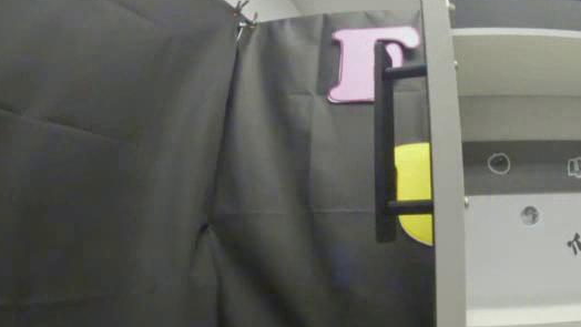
distance from camera to the surface at <540, 87>: 576mm.
the surface at <314, 173>–the surface at <260, 78> distance: 450mm.
the surface at <320, 19> camera range: 1245mm.
straight-line distance the surface at <354, 105> to the surface at <320, 19>: 482mm.
